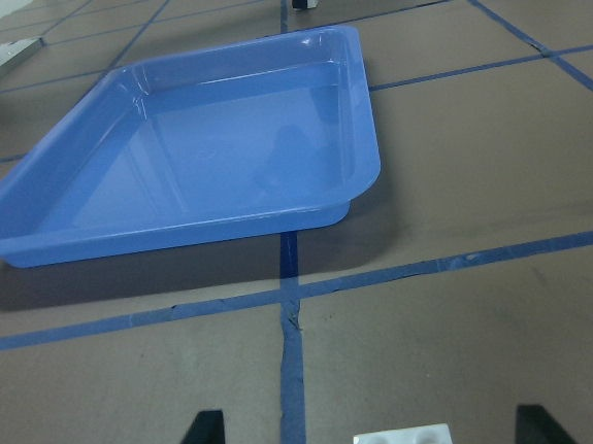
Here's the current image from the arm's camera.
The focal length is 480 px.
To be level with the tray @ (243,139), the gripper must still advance 25.3cm.
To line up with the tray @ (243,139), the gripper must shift left.
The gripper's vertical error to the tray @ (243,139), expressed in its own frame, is 12.0cm up.
